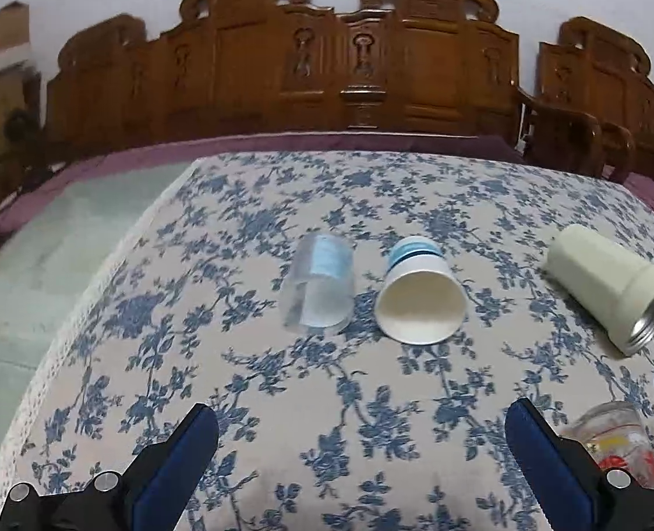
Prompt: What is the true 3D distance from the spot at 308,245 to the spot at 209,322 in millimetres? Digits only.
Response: 112

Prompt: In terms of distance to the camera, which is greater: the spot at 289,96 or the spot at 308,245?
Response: spot at 289,96

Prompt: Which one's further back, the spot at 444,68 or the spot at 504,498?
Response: spot at 444,68

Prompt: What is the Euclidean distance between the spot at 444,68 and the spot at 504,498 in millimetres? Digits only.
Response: 1346

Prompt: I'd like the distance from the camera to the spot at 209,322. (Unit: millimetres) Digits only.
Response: 309

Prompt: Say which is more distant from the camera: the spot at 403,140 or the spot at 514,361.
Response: spot at 403,140

